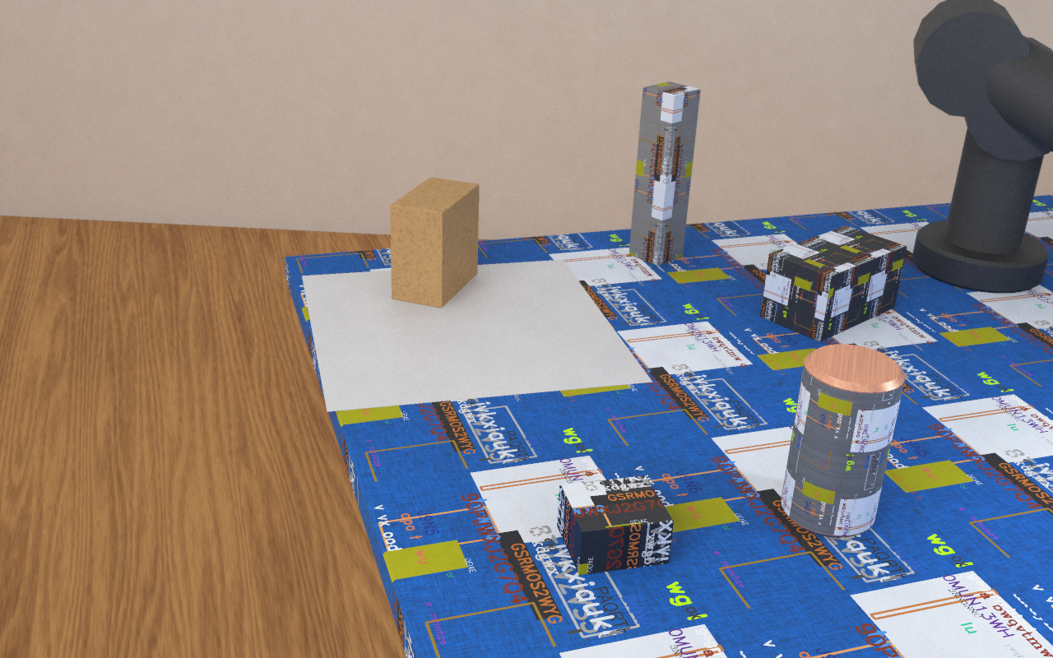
pixel column 823, row 353 → the box at column 434, row 241 length: 43.0 centimeters
closest to lens, the can at column 841, row 439 or pixel column 413, row 286: The can at column 841, row 439
true distance pixel column 538, row 191 to the can at column 841, row 439: 273.5 centimeters
